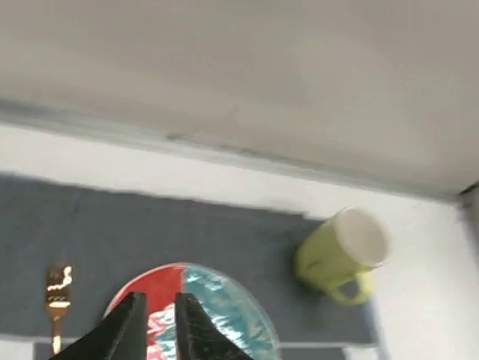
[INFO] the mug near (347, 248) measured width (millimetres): 88
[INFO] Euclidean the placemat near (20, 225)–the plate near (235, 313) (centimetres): 27.3
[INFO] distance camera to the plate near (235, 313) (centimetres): 57.0
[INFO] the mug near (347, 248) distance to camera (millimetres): 556
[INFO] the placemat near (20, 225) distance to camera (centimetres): 52.9
